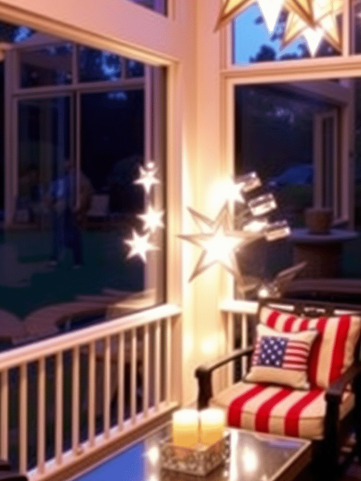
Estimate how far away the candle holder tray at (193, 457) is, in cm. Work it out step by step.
Opposite edges: (161, 462), (229, 452)
Actual span ≈ 28.1 cm
Apparent span = √((229 - 161)² + (462 - 452)²) = 69 px
Focal length ≈ 690 px
Distance from the camera = focal length × actual span / apparent span = 690 × 28.1 / 69 = 281.0 cm
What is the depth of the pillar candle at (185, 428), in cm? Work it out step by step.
Opposite edges: (185, 408), (185, 447)
Actual span ≈ 16.0 cm
Apparent span = 447 - 408 = 39 px
Distance from the camera = focal length × actual span / apparent span = 690 × 16.0 / 39 = 283.1 cm
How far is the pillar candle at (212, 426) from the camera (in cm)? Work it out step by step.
Opposite edges: (209, 407), (209, 445)
Actual span ≈ 15.9 cm
Apparent span = 445 - 407 = 38 px
Distance from the camera = focal length × actual span / apparent span = 690 × 15.9 / 38 = 288.7 cm
